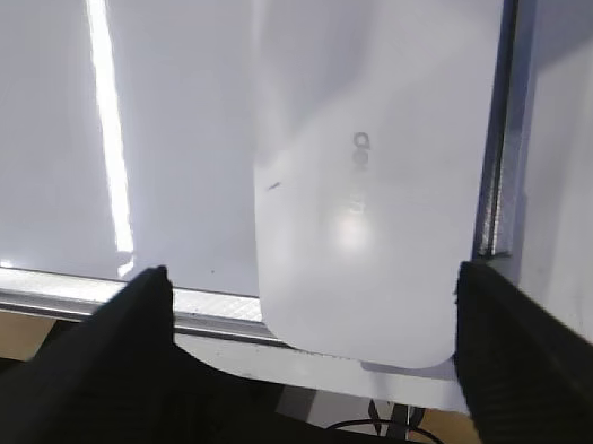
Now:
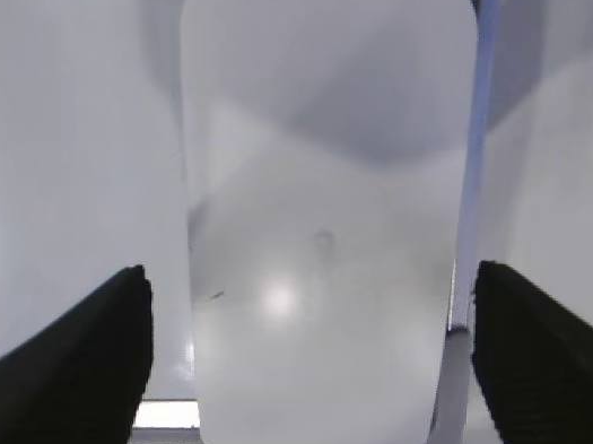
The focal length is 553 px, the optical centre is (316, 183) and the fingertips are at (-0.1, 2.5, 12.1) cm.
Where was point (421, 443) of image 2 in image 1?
[449, 351]
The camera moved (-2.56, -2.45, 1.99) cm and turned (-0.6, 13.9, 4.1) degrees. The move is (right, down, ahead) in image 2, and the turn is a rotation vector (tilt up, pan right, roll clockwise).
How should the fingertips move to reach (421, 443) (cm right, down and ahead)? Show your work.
Same point in image 1: (449, 351)
Lens distortion: small
With the camera's turn undone = (449, 351) rotated by (0.6, -13.9, -4.1) degrees = (323, 335)
Disparity in y = 335 - 443 = -108 px
Pixels from centre = 335 - 183 = 152 px
Depth = (focal length * move down - pixels from centre * move ahead) / disparity = (553 * (-2.45) - 152 * 1.99) / (-108) = (-1354.85 - 302.48) / (-108) = -1657.33 / (-108) = 15.3 cm
Right of the camera = (x - centre x) * depth / focal length = (421 - 316) * 15.3 / 553 = 2.9 cm
Down from the camera = (y - centre y) * depth / focal length = (443 - 183) * 15.3 / 553 = 7.2 cm
Offset = (right, down, depth) - fingertips = (2.9, 7.2, 15.3) - (-0.1, 2.5, 12.1) = (3.0, 4.7, 3.2) cm
If I closed now, would that point be between the fingertips? no
